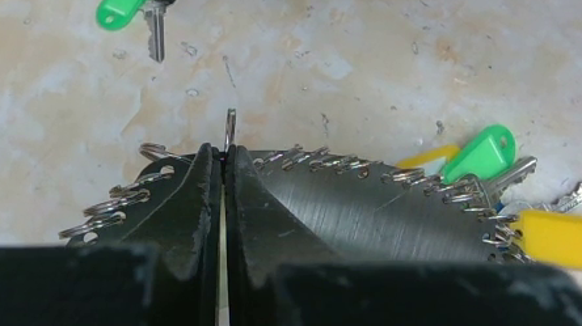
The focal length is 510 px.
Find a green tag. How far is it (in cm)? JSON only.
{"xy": [488, 155], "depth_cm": 22.6}
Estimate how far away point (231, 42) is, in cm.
27.4
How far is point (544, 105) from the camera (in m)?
0.242
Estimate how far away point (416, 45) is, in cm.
26.1
